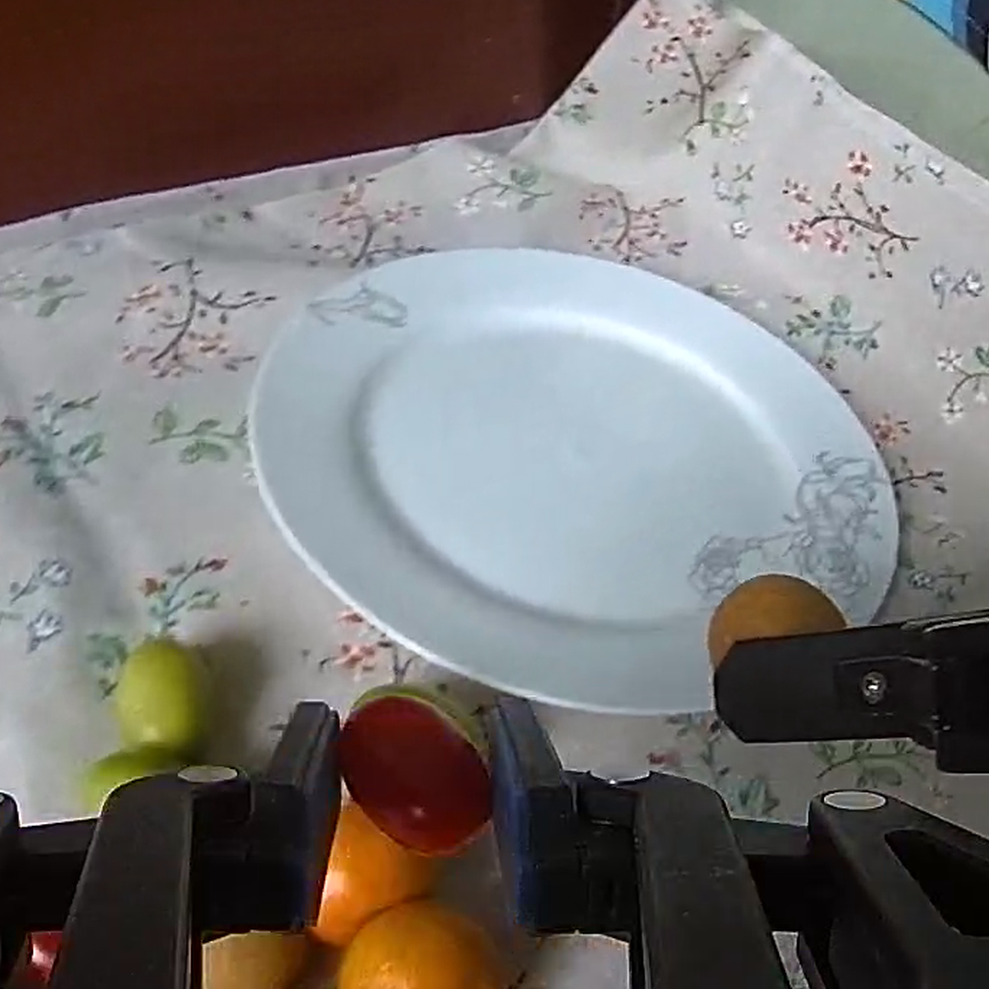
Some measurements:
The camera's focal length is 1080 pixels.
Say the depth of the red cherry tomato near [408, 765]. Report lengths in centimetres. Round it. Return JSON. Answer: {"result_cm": 14}
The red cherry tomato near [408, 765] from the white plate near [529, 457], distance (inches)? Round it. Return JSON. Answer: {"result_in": 8}
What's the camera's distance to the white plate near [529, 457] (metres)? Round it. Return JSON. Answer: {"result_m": 0.33}
